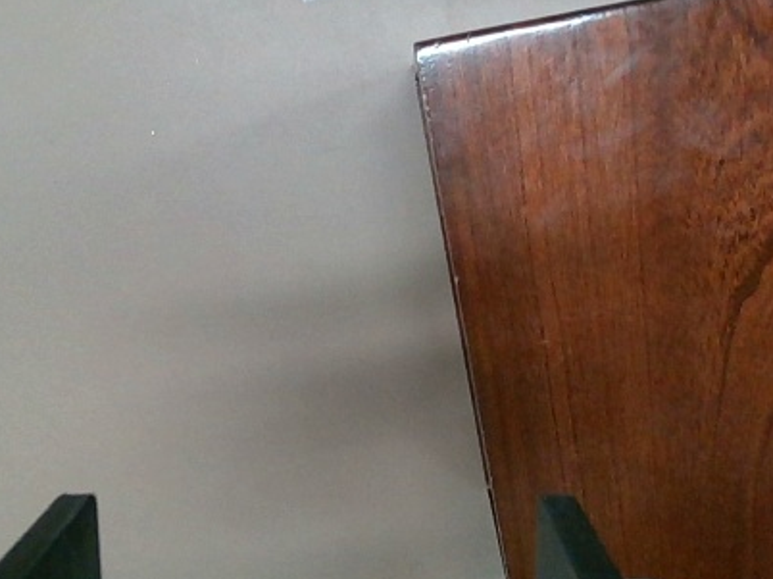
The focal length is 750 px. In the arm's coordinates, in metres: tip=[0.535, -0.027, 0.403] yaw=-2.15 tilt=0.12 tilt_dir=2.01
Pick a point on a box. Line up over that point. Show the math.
Box: at (725, 302)
Where the gripper would land: (386, 210)
Offset right in the image ~ 0.169 m
Offset up in the image ~ -0.012 m
Image right, in the arm's axes = (cos(yaw), sin(yaw)) = (cos(-2.15), sin(-2.15)) = (-0.547, -0.837)
Image up, in the arm's axes = (-sin(yaw), cos(yaw)) = (0.837, -0.547)
Move = offset right * image right + offset up * image up = 0.169 * (-0.547, -0.837) + (-0.012) * (0.837, -0.547) = (-0.102, -0.135) m
Target = tip + move = (0.535, -0.027) + (-0.102, -0.135) = (0.433, -0.162) m
Distance to move = sqrt((-0.102)**2 + (-0.135)**2) = 0.169 m
Lined up before the move (within 0.02 m)? 0.169 >= 0.02, so no
